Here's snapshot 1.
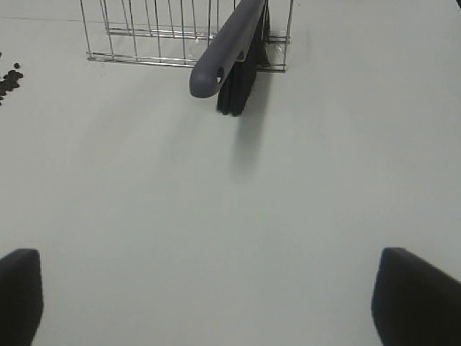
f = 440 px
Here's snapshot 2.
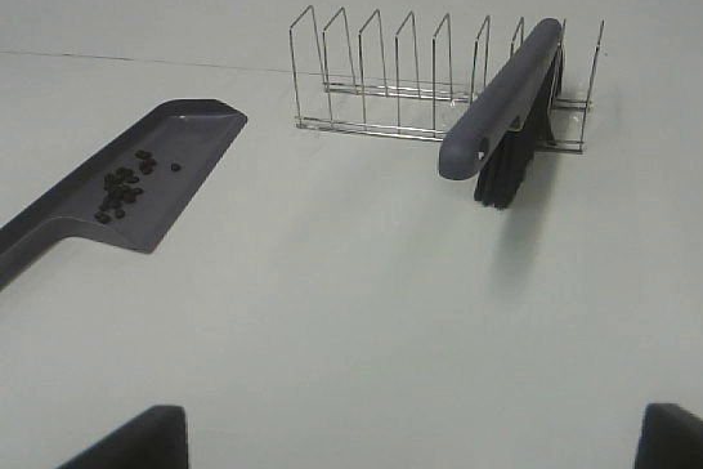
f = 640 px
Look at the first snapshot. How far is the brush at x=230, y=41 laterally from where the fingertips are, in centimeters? Right 3.2 cm.
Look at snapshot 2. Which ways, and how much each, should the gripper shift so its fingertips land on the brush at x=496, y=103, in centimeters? Right 6.8 cm, up 2.6 cm, forward 37.5 cm.
